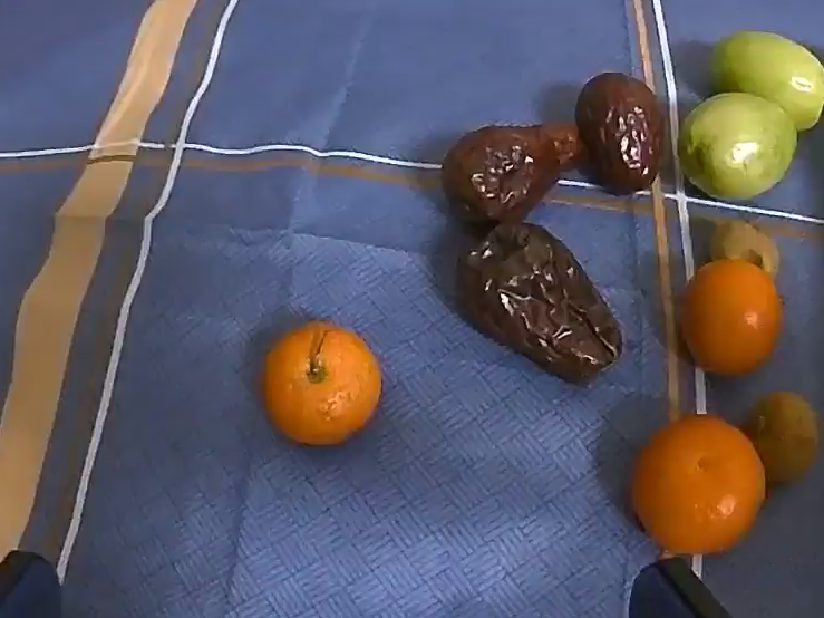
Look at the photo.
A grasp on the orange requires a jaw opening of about 35 mm.
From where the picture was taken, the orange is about 191 mm away.
